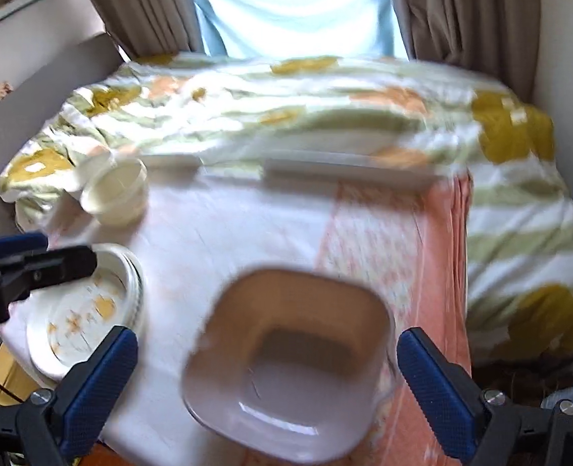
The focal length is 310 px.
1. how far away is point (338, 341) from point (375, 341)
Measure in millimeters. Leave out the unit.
41
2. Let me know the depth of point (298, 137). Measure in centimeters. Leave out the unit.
72
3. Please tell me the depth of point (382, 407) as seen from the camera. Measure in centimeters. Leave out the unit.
22
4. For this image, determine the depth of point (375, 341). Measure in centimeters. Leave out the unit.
23
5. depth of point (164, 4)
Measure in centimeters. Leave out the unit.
115
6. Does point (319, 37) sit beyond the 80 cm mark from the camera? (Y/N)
Y
